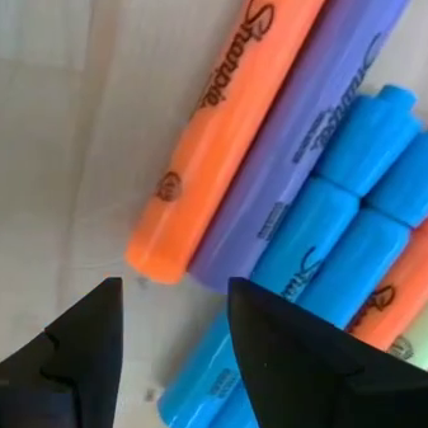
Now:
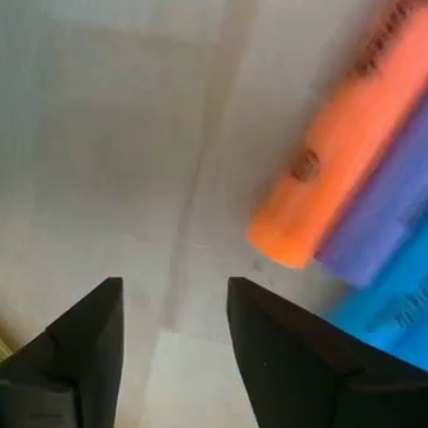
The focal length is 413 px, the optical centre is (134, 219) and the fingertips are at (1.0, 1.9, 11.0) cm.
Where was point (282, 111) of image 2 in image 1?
[149, 134]
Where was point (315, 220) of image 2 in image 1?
[183, 238]
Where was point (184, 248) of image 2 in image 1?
[69, 271]
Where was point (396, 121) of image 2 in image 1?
[243, 143]
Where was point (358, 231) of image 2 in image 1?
[221, 246]
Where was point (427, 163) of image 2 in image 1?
[272, 181]
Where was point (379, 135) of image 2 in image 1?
[230, 156]
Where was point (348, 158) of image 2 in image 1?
[206, 178]
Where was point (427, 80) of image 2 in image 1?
[265, 107]
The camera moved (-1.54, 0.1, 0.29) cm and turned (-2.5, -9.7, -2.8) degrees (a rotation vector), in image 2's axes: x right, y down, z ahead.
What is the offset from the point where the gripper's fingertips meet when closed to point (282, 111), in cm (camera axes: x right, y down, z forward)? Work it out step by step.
In image 1: (149, 134)
Lens distortion: small
Without the rotation = (149, 134) rotated by (2.5, 9.7, 2.8) degrees = (225, 116)
Shift in x = 225 - 282 = -57 px
Pixels from centre = 225 - 134 = 91 px
Depth = (focal length * move right - pixels from centre * move ahead) / shift = (413 * (-1.54) - 91 * 0.29) / (-57) = (-636.02 - 26.39) / (-57) = -662.41 / (-57) = 11.6 cm
Right of the camera = (x - centre x) * depth / focal length = (282 - 134) * 11.6 / 413 = 4.2 cm
Down from the camera = (y - centre y) * depth / focal length = (111 - 219) * 11.6 / 413 = -3.0 cm
From the fingertips = (right, down, depth) - fingertips = (4.2, -3.0, 11.6) - (1.0, 1.9, 11.0) = (3.2, -4.9, 0.6) cm
Between the fingers? no
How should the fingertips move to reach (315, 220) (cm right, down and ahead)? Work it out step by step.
In image 1: (183, 238)
Lens distortion: small
Without the rotation = (183, 238) rotated by (2.5, 9.7, 2.8) degrees = (255, 224)
Shift in x = 255 - 315 = -60 px
Pixels from centre = 255 - 134 = 121 px
Depth = (focal length * move right - pixels from centre * move ahead) / shift = (413 * (-1.54) - 121 * 0.29) / (-60) = (-636.02 - 35.09) / (-60) = -671.11 / (-60) = 11.2 cm
Right of the camera = (x - centre x) * depth / focal length = (315 - 134) * 11.2 / 413 = 4.9 cm
Down from the camera = (y - centre y) * depth / focal length = (220 - 219) * 11.2 / 413 = 0.0 cm
From the fingertips = (right, down, depth) - fingertips = (4.9, 0.0, 11.2) - (1.0, 1.9, 11.0) = (3.9, -1.9, 0.2) cm
Between the fingers? maybe
